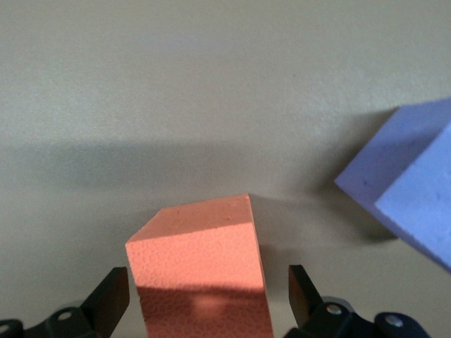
Q: Using only one horizontal arrow key, which one, right or left, walks a crosshair from the purple block at (398, 177) onto the pink block at (194, 256)?
A: left B: right
A: A
Q: Would nudging the purple block at (398, 177) leftward in the camera's view give it more room from the pink block at (194, 256)?
A: no B: yes
A: A
Q: If the photo were a map with north at the top, would the pink block at (194, 256) be north of the purple block at (398, 177)?
A: no B: yes
A: A
